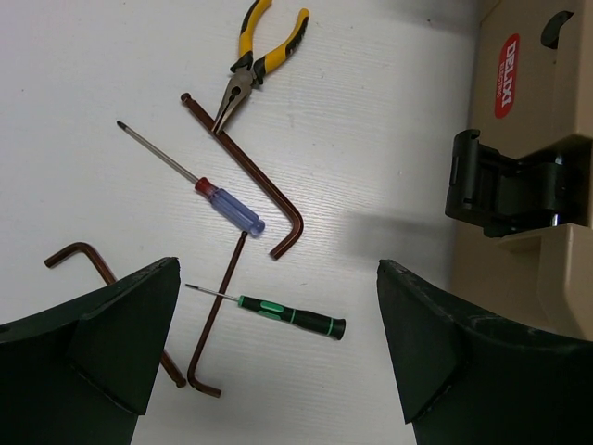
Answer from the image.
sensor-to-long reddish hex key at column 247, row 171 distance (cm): 34.9
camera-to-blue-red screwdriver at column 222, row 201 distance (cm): 33.2
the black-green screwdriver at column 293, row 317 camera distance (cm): 32.3
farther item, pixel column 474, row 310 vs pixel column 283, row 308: pixel column 283, row 308
